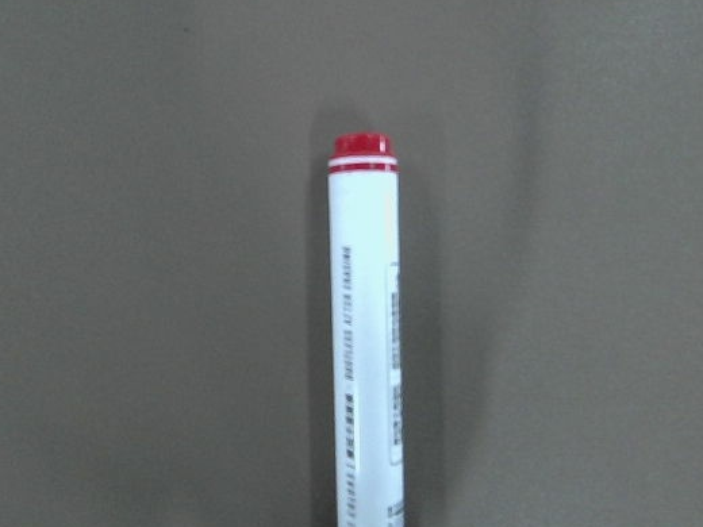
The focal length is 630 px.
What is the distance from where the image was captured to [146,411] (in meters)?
0.153

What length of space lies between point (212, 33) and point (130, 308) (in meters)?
0.070

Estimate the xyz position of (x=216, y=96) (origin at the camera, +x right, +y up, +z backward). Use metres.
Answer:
(-0.033, 0.041, -0.151)

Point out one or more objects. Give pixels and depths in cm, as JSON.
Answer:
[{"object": "barrel", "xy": [365, 350], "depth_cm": 13.4}]

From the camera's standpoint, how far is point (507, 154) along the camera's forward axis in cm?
15.3

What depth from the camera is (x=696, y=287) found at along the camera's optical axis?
6.12 inches

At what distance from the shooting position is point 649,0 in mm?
153

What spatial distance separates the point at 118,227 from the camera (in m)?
0.151

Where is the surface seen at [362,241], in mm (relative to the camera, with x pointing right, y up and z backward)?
(2, 5, -133)

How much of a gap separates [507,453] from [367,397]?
0.145 feet

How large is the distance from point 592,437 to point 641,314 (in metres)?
0.032

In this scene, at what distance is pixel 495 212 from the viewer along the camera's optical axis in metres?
0.154

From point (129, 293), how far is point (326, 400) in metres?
0.055

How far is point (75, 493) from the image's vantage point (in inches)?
5.94

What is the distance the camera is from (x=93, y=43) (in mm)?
149
